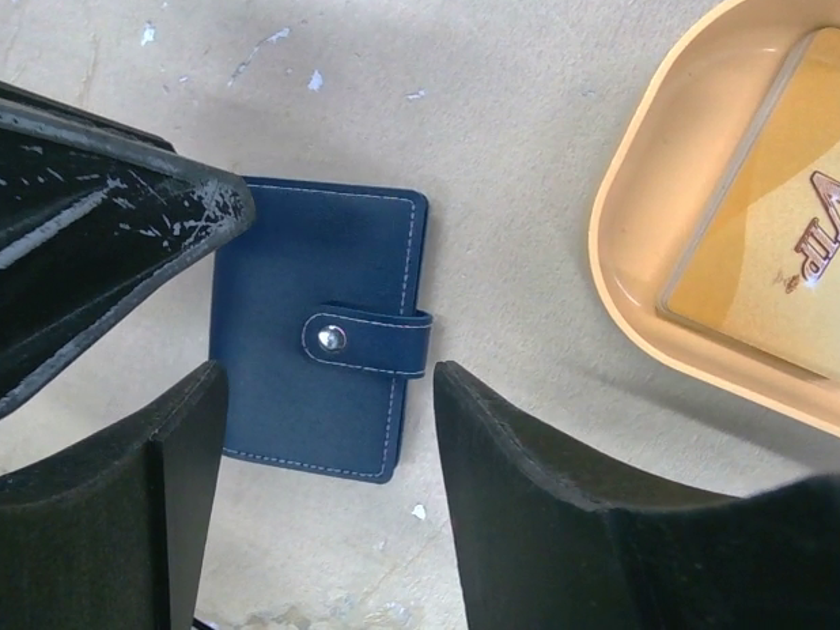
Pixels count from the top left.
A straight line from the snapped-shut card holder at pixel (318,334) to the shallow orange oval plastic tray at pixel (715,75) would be 0.15 metres long.
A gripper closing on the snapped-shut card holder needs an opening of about 0.08 metres.
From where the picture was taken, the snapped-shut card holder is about 0.20 metres away.
